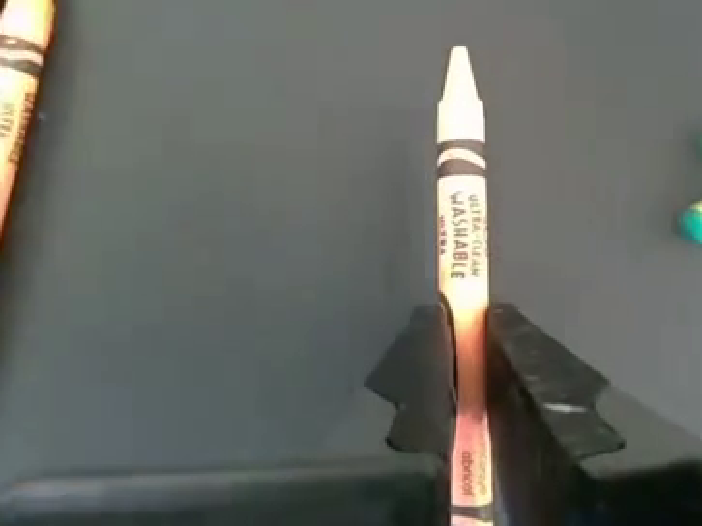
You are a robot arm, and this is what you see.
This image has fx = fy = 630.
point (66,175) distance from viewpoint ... 5 in
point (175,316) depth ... 5 in
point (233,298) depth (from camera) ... 5 in
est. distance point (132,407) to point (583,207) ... 4 in
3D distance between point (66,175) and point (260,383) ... 2 in
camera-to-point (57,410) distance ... 5 in
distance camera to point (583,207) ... 5 in
